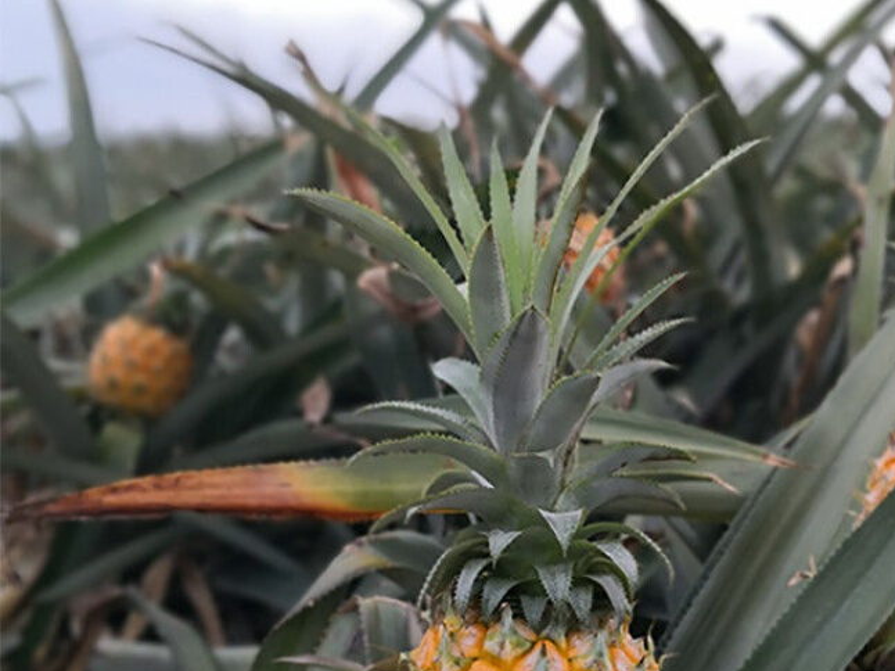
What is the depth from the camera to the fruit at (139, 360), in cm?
140.4
